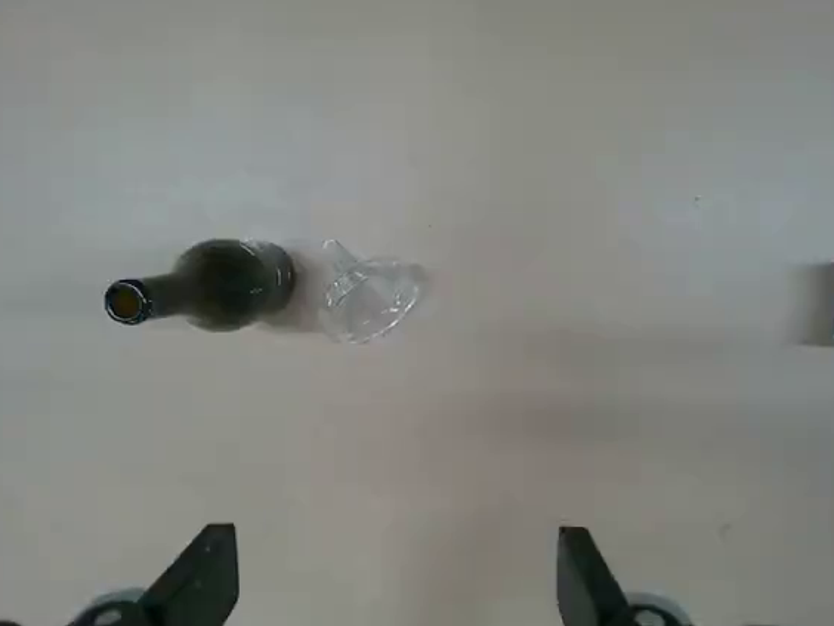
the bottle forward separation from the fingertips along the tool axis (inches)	13.2
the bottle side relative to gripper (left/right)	left
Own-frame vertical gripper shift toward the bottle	up
